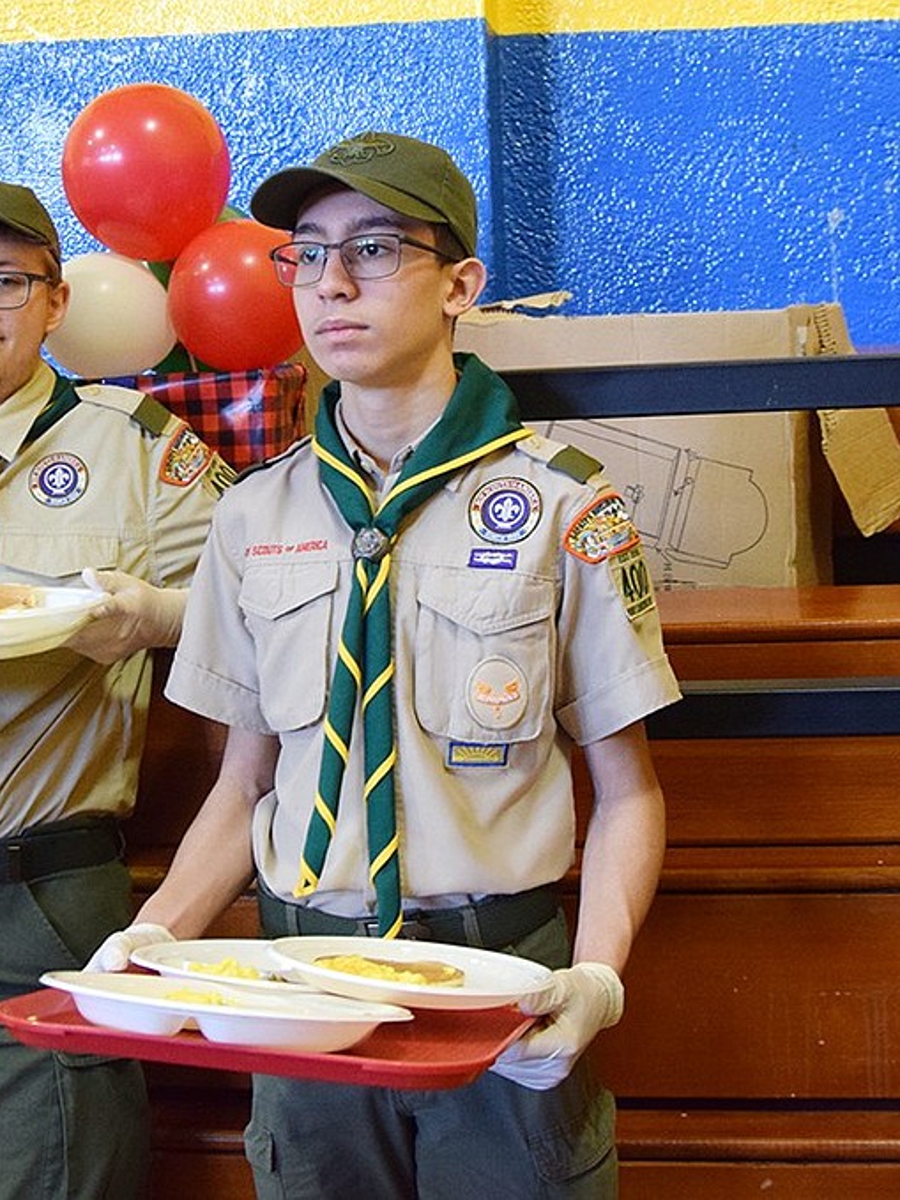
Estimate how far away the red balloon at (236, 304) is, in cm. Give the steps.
Edges: (236, 218), (236, 371)
Real span ≈ 26.5 cm
Span in the image = 371 - 218 = 153 px
Focal length ≈ 1670 px
Depth = focal length · real span / span in the image = 1670 · 26.5 / 153 = 289.2 cm
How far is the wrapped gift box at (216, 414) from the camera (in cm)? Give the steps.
Edges: (104, 381), (304, 367)
Real span ≈ 35.4 cm
Span in the image = √((304 - 104)² + (381 - 367)²) = 200 px
Depth = focal length · real span / span in the image = 1670 · 35.4 / 200 = 295.6 cm
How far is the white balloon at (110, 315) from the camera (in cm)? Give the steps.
Edges: (46, 339), (176, 338)
Real span ≈ 23.4 cm
Span in the image = √((176 - 46)² + (339 - 338)²) = 130 px
Depth = focal length · real span / span in the image = 1670 · 23.4 / 130 = 300.6 cm
